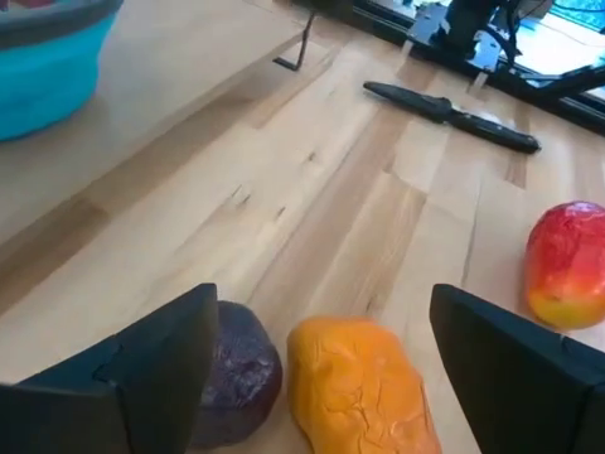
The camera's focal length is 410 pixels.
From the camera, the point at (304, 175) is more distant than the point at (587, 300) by 76 mm.
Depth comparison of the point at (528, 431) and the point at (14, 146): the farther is the point at (14, 146).
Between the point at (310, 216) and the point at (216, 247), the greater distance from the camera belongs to the point at (310, 216).
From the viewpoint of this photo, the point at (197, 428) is 157 mm away.
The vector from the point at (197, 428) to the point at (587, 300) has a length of 244 mm.
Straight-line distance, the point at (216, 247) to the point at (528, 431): 215 mm.
